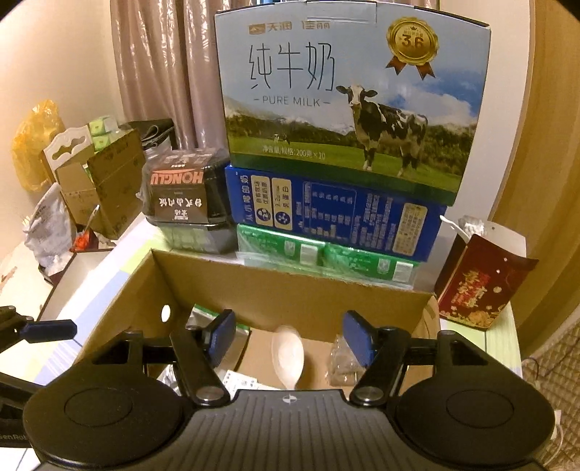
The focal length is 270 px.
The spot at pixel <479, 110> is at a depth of 18cm.
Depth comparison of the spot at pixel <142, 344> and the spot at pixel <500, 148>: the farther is the spot at pixel <500, 148>.
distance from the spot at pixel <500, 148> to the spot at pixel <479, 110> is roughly 33cm
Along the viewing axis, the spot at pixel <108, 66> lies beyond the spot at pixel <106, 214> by 24cm.
